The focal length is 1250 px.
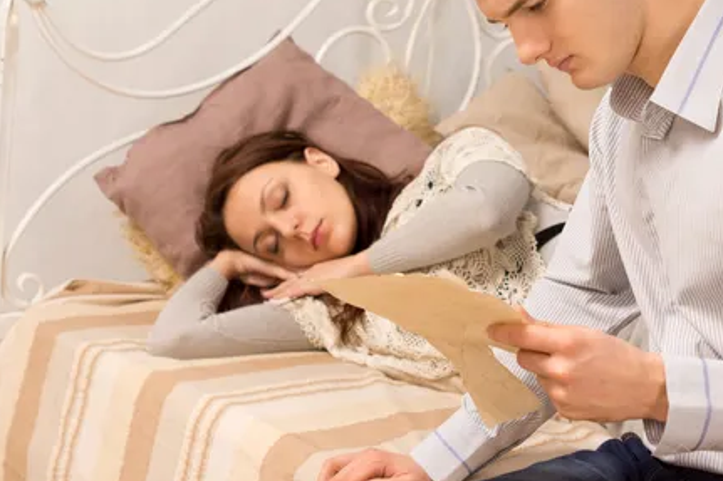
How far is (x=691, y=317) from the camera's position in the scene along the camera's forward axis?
115cm

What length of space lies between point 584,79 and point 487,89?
4.82ft

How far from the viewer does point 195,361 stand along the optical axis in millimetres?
1853

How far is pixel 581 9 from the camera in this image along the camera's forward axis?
1.12 meters

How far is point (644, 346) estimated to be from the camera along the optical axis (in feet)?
5.24

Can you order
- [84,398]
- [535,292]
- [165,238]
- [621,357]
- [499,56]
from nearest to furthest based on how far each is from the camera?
1. [621,357]
2. [535,292]
3. [84,398]
4. [165,238]
5. [499,56]

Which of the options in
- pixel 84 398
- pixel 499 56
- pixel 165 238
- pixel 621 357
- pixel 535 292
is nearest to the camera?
pixel 621 357

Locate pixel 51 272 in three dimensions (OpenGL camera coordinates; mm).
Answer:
(-597, -61, -2408)

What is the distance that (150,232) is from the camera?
220 cm

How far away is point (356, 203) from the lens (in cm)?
207

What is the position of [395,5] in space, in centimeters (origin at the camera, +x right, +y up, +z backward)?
(7, 50, -262)

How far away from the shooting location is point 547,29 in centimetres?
113

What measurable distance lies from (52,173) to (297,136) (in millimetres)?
519

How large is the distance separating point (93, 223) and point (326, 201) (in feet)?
2.06

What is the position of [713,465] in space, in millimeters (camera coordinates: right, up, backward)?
(321, -204, -1142)

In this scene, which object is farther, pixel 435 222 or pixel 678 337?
pixel 435 222

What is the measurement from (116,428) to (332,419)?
36 cm

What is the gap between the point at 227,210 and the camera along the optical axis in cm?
205

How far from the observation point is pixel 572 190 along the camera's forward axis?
2.06 m

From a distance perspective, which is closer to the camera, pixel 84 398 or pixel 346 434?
pixel 346 434

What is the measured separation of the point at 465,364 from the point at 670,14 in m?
0.38

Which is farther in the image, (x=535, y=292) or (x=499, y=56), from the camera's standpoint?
(x=499, y=56)

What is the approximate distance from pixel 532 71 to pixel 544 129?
1.89 feet
